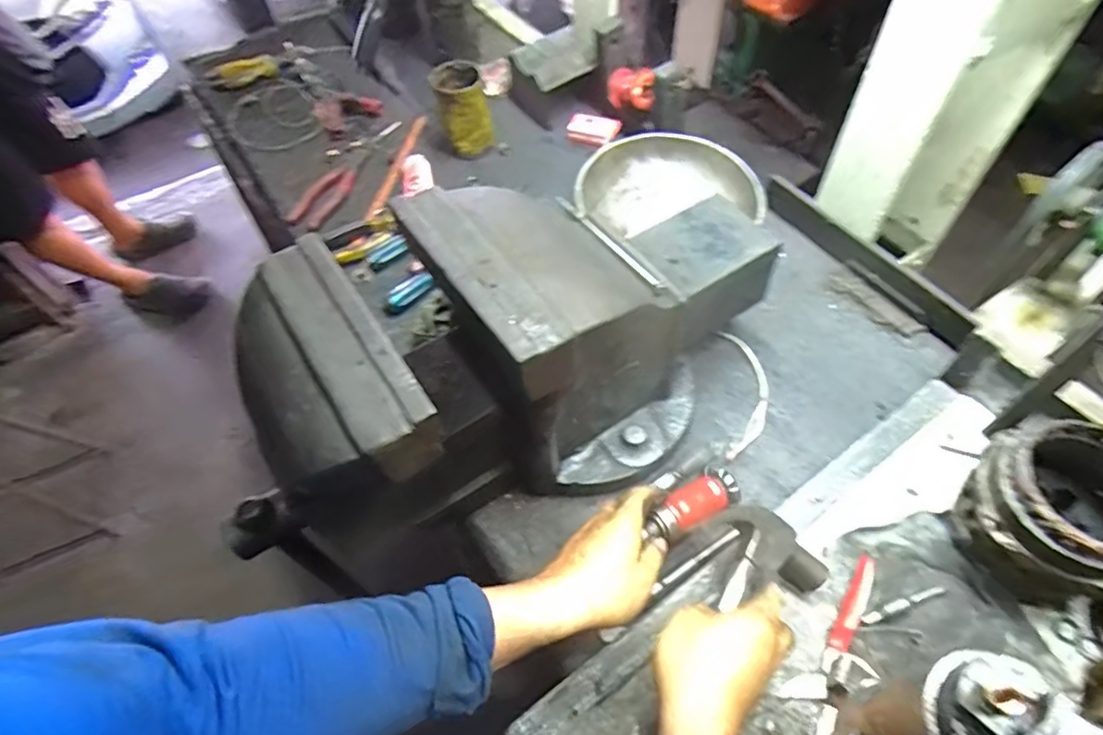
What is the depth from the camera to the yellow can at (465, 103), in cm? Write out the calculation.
Edge pixels: (448, 60), (476, 158)
Physical size across the line of sight ~ 15.2 cm
Apparent size = sqrt((476 - 448)**2 + (158 - 60)**2) = 102 px
Focal length ~ 600 px
Depth = focal length * physical size / apparent size = 600 * 15.2 / 102 = 89.4 cm
